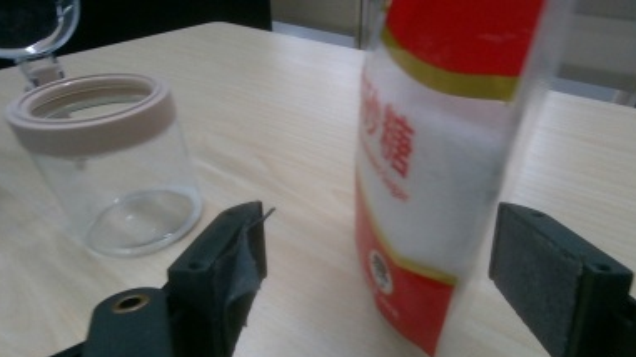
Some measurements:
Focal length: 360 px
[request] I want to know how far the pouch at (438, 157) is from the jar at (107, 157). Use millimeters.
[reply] Around 168 millimeters
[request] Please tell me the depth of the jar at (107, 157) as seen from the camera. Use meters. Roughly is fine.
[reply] Around 0.19 meters
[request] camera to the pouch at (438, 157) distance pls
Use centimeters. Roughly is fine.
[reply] Around 12 centimeters
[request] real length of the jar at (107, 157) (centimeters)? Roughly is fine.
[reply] Around 11 centimeters
